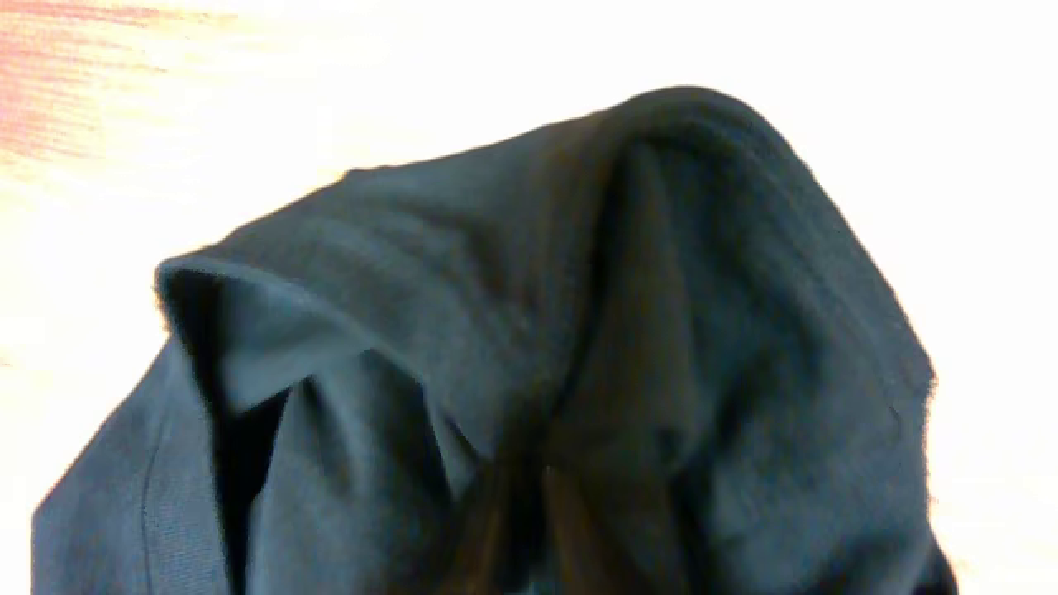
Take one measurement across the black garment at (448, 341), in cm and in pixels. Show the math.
True span ≈ 19.6 cm
Edge pixels: (171, 341), (916, 341)
Apparent span = 916 - 171 = 745 px
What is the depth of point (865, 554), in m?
0.122
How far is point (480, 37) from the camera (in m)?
0.155
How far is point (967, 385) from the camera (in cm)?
14.6
